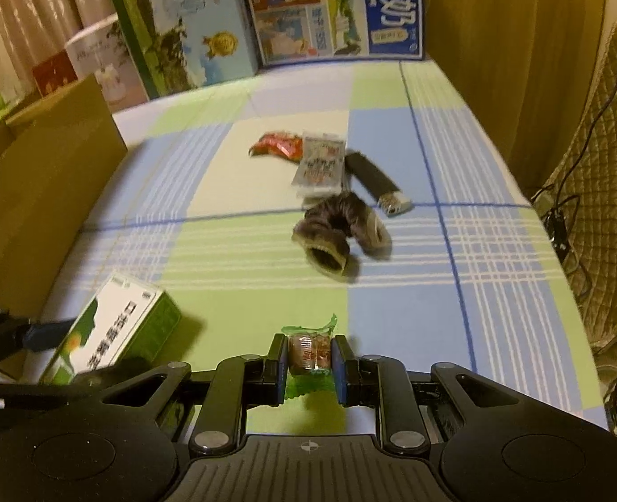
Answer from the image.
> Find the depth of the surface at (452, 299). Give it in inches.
The depth is 8.0 inches.
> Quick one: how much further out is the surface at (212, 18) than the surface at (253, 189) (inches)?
4.4 inches farther.
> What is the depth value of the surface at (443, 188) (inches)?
10.6 inches.
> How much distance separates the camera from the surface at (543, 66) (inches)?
The surface at (543, 66) sits about 20.4 inches away.
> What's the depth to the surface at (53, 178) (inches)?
Around 10.4 inches.
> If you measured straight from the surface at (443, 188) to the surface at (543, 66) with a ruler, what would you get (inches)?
Best guess: 23.3 inches.
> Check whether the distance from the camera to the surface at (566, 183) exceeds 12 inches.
Yes.
